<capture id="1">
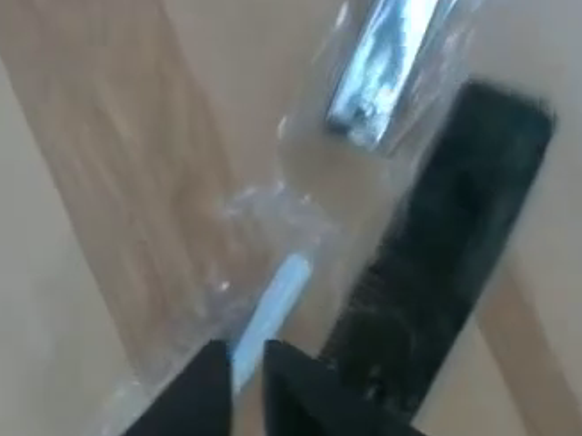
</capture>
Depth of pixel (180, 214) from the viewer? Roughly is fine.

Roughly 15 cm.

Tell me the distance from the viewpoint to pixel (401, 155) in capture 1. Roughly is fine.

Close to 16 cm.

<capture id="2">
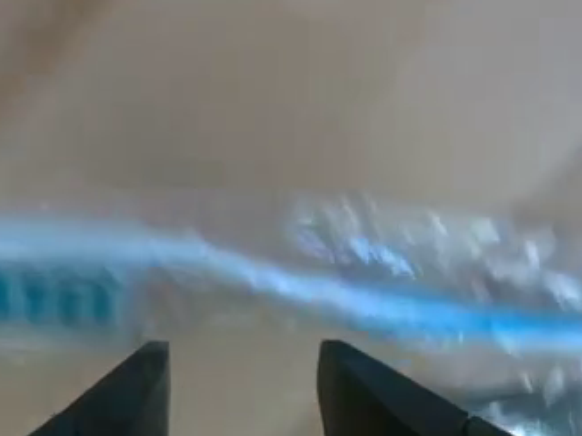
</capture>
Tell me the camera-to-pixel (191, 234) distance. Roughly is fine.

It's about 11 cm away.

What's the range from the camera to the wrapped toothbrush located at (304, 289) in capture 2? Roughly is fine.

About 12 cm from the camera.

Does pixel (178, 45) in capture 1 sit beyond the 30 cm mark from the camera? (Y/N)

N.

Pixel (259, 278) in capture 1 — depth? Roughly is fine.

16 cm, roughly.

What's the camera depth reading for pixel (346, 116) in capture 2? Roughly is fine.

Looks like 11 cm.

